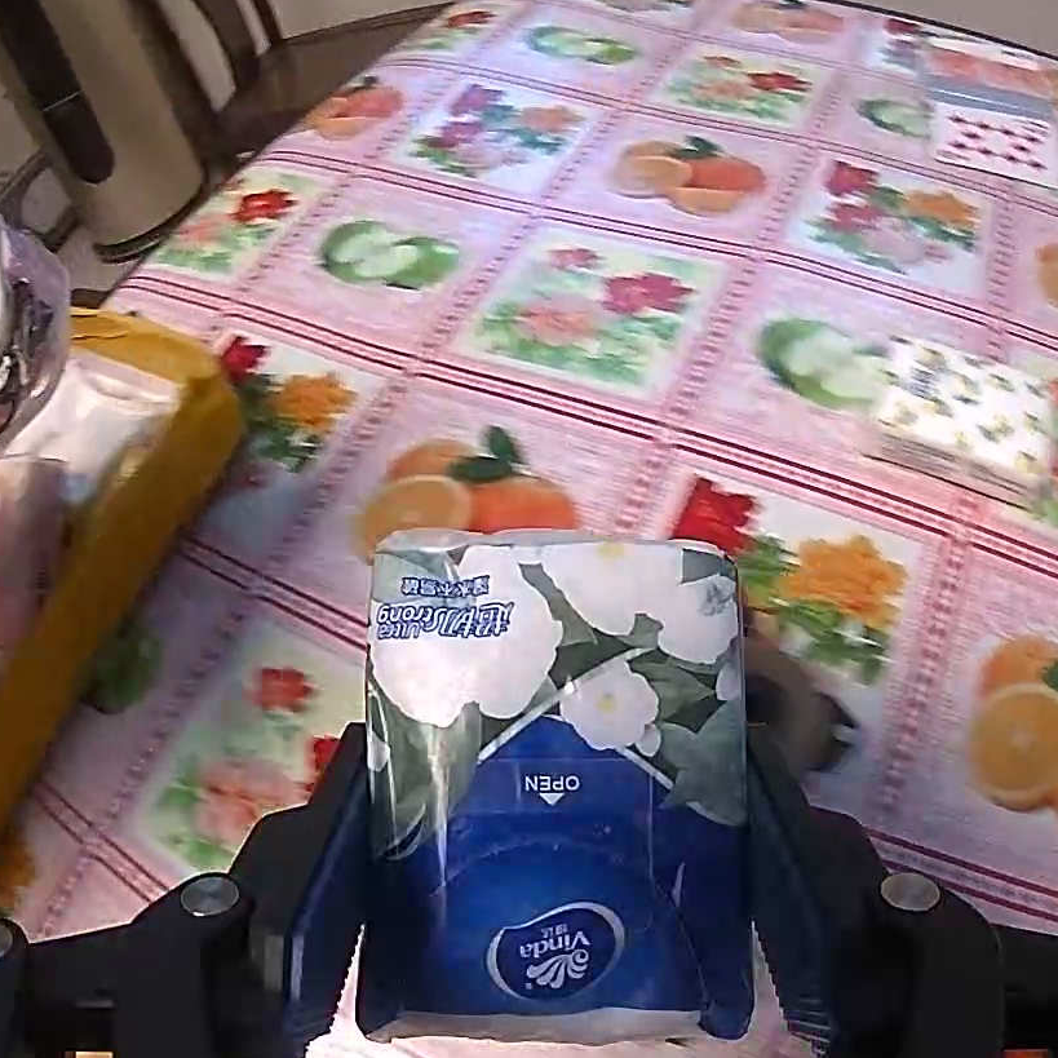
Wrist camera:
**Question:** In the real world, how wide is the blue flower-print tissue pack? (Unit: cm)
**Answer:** About 5.1 centimetres.

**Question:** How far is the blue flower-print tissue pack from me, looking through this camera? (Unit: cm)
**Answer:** About 10.4 centimetres.

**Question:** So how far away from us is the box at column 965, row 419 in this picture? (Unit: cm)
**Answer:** About 26.9 centimetres.

